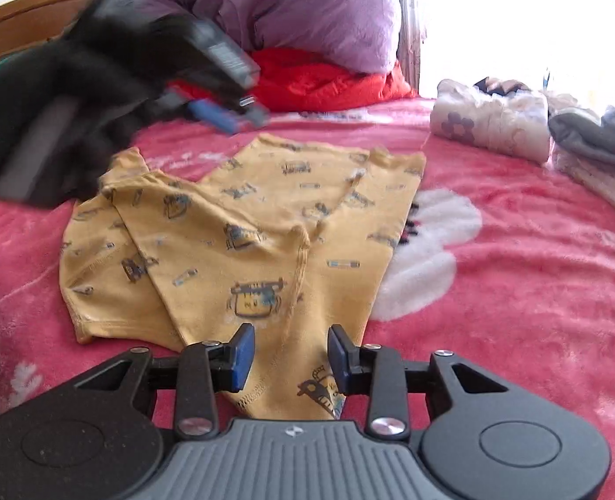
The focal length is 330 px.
<question>What's the camera's distance to pixel 420,54? Give it in cm. Roughly is fine. Number only.</question>
<answer>174</answer>
<question>How far back from the lens is pixel 73,334? Give it in cm. Roughly is fine. Number only.</question>
<answer>16</answer>
<question>What distance separates pixel 279,380 from the camera? Give it in cm. Roughly is fine. Number only.</question>
<answer>14</answer>
<question>Work out how far pixel 479,380 is from the camera's viewpoint. Give it in cm. Roughly is fine. Number only.</question>
<answer>7</answer>
<question>Guess how far pixel 406,62 is from the lens. Give it in cm. Roughly is fine. Number only.</question>
<answer>179</answer>
<question>What is the direct line distance between pixel 406,62 and pixel 479,380? Give it in cm. Roughly is fine. Number only.</question>
<answer>220</answer>
<question>Is it more than 10 cm from the camera to pixel 518,288? Yes or no?</question>
<answer>Yes</answer>
<question>If I'm looking through this camera, how far away is pixel 564,359? Give it in cm. Roughly is fine. Number only.</question>
<answer>14</answer>
